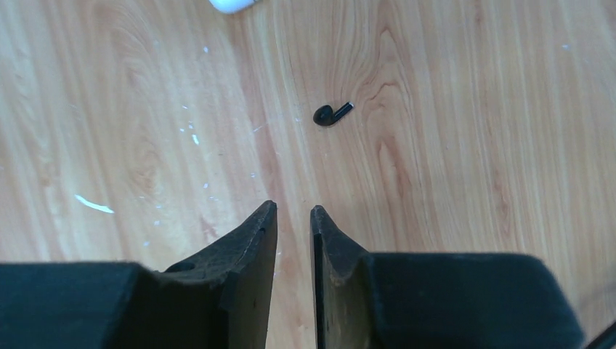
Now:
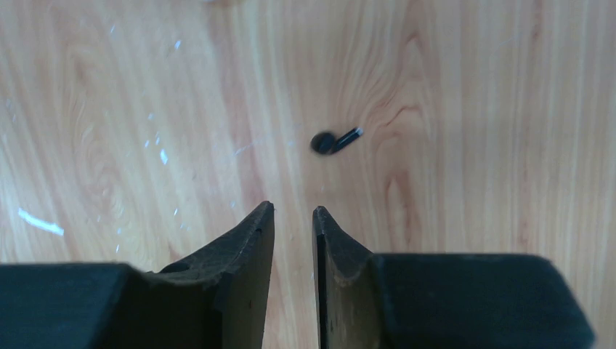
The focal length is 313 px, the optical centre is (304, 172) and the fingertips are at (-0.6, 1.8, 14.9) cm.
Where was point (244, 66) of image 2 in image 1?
[257, 61]
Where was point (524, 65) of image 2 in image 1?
[474, 43]
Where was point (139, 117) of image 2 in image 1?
[176, 108]
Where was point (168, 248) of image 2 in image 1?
[200, 219]
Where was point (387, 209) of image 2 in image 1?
[380, 169]
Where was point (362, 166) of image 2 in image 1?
[356, 133]
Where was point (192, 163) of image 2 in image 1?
[218, 143]
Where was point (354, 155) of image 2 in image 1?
[349, 124]
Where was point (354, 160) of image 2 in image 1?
[349, 128]
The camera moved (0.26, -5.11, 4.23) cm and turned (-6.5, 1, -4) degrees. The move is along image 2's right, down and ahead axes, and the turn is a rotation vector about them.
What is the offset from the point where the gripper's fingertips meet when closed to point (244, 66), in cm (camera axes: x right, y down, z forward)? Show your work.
Match in image 1: (257, 61)
Lens distortion: small
With the camera's turn undone = (257, 61) rotated by (6.5, -1, 4) degrees = (258, 15)
Disparity in y = 15 - 66 = -51 px
Pixels from centre = 15 - 172 = -157 px
Depth = (focal length * move down - pixels from centre * move ahead) / disparity = (313 * (-5.11) - (-157) * 4.23) / (-51) = (-1599.43 - (-664.11)) / (-51) = -935.32 / (-51) = 18.3 cm
Right of the camera = (x - centre x) * depth / focal length = (244 - 304) * 18.3 / 313 = -3.5 cm
Down from the camera = (y - centre y) * depth / focal length = (66 - 172) * 18.3 / 313 = -6.2 cm
Offset = (right, down, depth) - fingertips = (-3.5, -6.2, 18.3) - (-0.6, 1.8, 14.9) = (-2.9, -8.0, 3.4) cm
If I closed now, would that point be between the fingertips? no
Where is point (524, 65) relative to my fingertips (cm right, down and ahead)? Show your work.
Match in image 1: (474, 43)
Lens distortion: small
With the camera's turn undone = (474, 43) rotated by (6.5, -1, 4) degrees = (486, 14)
Disparity in y = 14 - 65 = -51 px
Pixels from centre = 14 - 172 = -158 px
Depth = (focal length * move down - pixels from centre * move ahead) / disparity = (313 * (-5.11) - (-158) * 4.23) / (-51) = (-1599.43 - (-668.34)) / (-51) = -931.09 / (-51) = 18.3 cm
Right of the camera = (x - centre x) * depth / focal length = (524 - 304) * 18.3 / 313 = 12.9 cm
Down from the camera = (y - centre y) * depth / focal length = (65 - 172) * 18.3 / 313 = -6.3 cm
Offset = (right, down, depth) - fingertips = (12.9, -6.3, 18.3) - (-0.6, 1.8, 14.9) = (13.5, -8.1, 3.4) cm
If I closed now, would that point be between the fingertips? no
